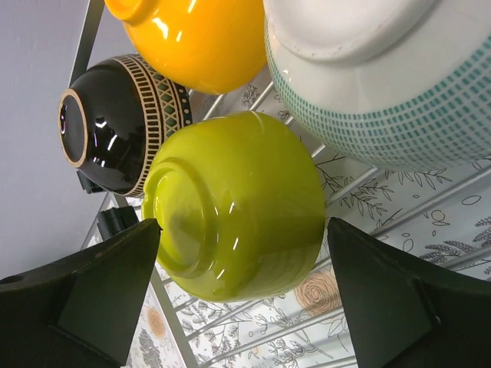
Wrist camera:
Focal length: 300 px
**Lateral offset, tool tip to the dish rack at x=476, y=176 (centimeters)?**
Right by 11.1 cm.

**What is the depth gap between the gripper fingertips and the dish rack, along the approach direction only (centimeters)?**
1.4 cm.

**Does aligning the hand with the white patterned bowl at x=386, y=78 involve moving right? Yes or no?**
Yes.

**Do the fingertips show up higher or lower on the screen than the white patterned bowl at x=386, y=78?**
Lower.

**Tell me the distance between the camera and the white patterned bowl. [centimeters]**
8.0 cm.

